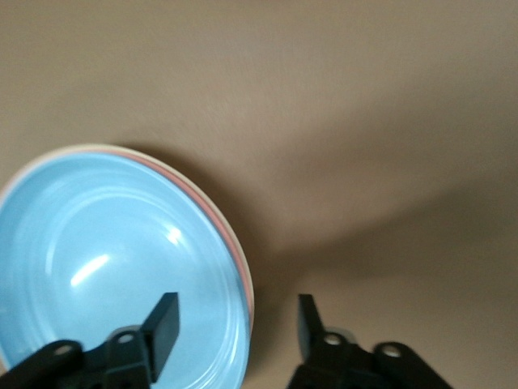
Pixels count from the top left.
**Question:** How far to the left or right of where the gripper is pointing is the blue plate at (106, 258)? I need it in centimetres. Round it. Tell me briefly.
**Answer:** My estimate is 10 cm left.

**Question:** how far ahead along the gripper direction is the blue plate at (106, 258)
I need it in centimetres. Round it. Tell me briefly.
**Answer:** Approximately 6 cm.

